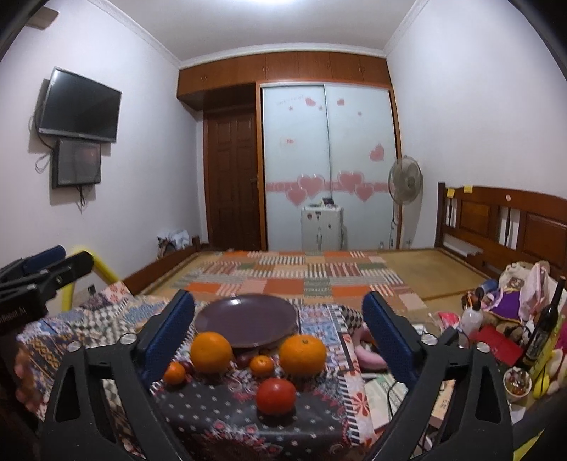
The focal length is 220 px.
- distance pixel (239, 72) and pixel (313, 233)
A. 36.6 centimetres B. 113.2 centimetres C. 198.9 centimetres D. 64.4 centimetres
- C
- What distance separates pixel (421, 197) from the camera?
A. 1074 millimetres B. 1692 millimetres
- B
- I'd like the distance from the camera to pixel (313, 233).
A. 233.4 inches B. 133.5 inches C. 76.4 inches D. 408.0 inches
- C
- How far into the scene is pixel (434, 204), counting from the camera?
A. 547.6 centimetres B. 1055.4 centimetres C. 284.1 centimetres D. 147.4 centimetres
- D
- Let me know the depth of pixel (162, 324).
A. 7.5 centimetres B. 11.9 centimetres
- A
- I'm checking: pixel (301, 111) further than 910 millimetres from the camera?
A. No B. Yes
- B
